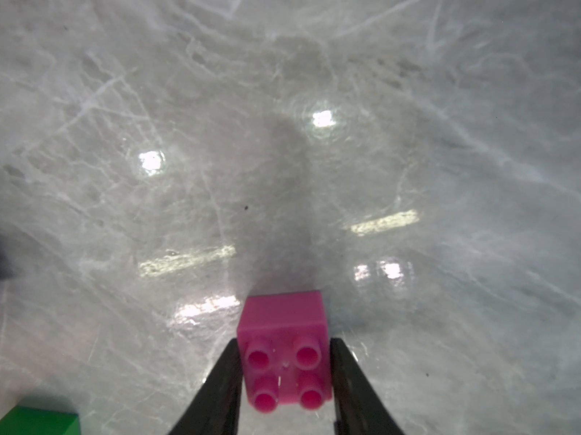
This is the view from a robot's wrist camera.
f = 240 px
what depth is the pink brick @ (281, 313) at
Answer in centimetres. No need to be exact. 9
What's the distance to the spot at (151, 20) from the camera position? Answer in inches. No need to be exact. 3
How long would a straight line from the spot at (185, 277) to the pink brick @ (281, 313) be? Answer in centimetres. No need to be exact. 4
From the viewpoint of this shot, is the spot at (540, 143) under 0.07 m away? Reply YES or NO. NO
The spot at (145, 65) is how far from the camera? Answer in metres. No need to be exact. 0.08
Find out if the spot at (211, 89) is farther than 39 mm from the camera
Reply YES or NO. YES
